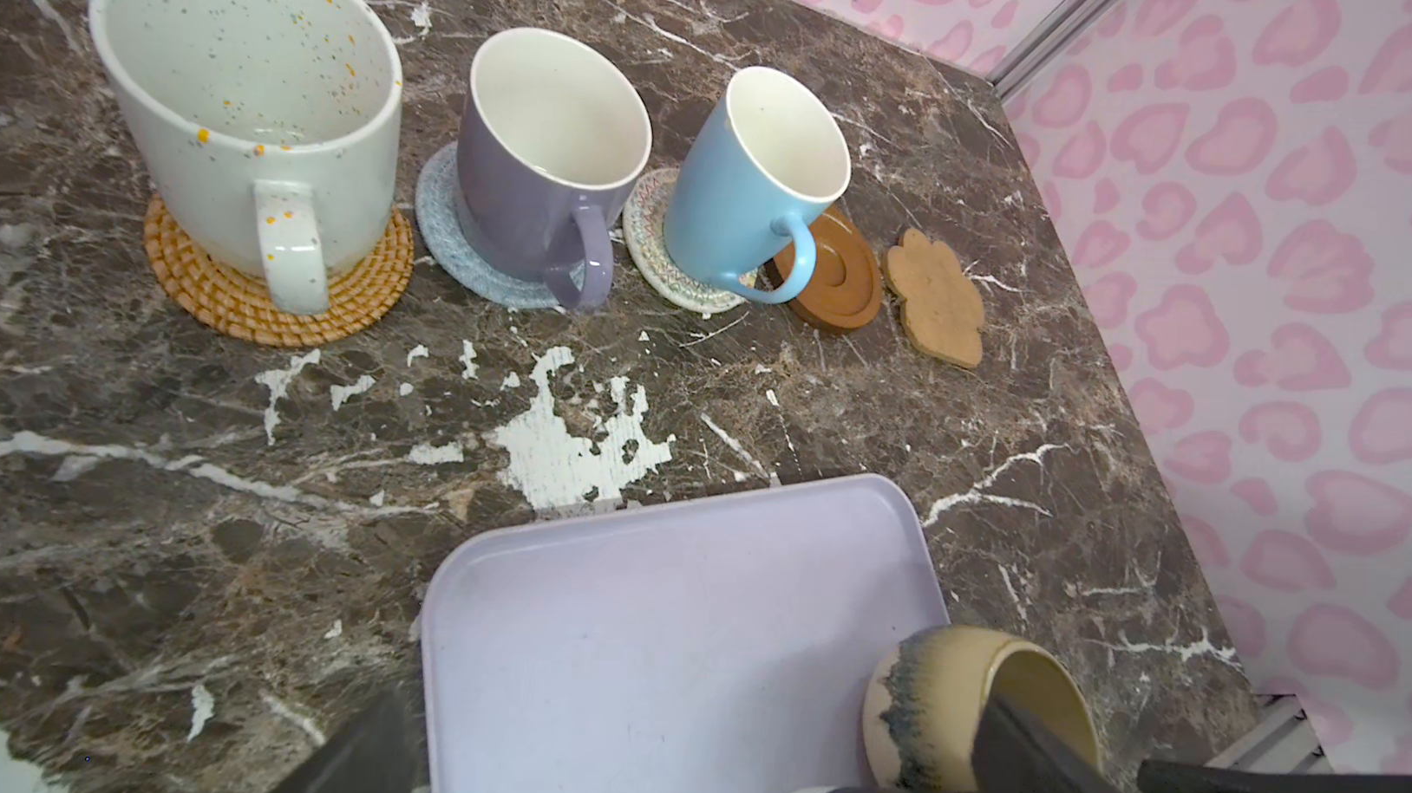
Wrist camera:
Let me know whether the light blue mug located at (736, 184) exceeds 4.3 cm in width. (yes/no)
Yes
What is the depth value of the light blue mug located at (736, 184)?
30.5 cm or so.
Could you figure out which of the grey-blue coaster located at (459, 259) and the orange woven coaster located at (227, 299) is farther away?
The grey-blue coaster is the more distant one.
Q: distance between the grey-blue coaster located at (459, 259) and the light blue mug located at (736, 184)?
My estimate is 15.3 cm.
